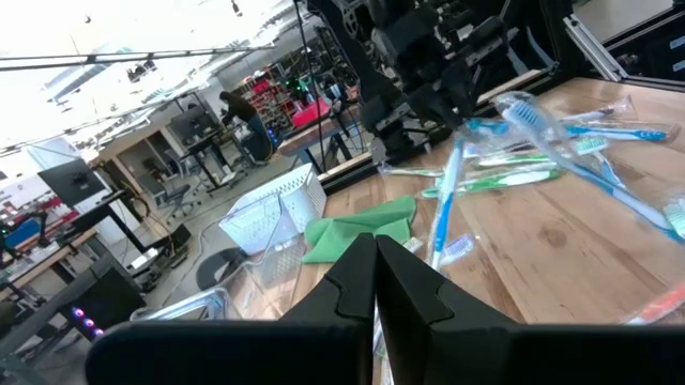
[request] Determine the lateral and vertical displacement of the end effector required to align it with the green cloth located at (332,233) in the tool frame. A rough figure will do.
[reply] It's 3 cm left and 18 cm down in the gripper's frame.
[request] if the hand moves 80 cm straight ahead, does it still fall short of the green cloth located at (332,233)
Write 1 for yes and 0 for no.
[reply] 0
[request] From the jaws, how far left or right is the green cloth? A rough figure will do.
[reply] Approximately 3 cm left.
